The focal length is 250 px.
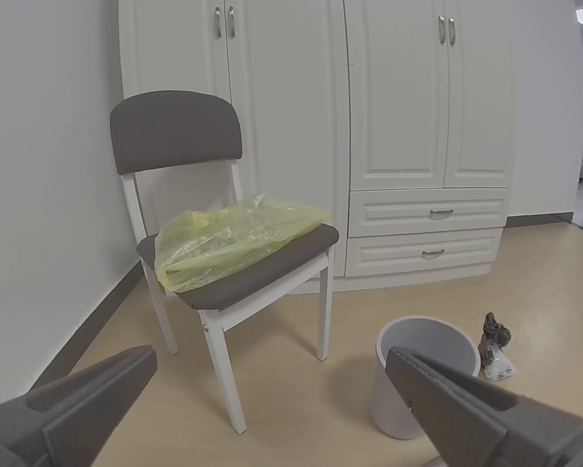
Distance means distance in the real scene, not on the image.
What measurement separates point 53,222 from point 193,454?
0.820m

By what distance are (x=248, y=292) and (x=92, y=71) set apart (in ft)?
3.716

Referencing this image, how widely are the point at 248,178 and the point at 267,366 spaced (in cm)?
63.0

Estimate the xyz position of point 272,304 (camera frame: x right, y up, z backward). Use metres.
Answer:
(-0.075, -0.292, -1.028)

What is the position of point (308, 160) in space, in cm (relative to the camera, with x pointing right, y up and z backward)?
(6.0, 25.3, -86.5)

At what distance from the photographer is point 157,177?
2.785 feet

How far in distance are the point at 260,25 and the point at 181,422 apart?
1.198 metres

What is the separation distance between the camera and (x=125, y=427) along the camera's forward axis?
493mm

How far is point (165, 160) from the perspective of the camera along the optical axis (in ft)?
1.971

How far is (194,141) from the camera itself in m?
0.646

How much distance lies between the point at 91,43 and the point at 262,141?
88.1cm

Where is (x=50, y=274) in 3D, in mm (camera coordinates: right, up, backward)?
(-786, -141, -619)

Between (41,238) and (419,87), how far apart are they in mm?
1378

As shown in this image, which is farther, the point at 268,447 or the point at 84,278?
the point at 84,278

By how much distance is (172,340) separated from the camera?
744 mm

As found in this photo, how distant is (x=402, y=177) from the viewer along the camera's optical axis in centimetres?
90.7

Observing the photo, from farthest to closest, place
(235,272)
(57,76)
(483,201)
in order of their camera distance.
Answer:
(483,201) > (57,76) > (235,272)

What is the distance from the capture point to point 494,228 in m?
1.019

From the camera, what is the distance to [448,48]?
72.6cm

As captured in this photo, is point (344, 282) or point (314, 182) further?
point (344, 282)

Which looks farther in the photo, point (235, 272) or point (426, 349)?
point (426, 349)

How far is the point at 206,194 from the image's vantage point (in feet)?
2.906

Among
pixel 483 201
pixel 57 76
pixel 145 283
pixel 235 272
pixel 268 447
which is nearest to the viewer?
pixel 235 272
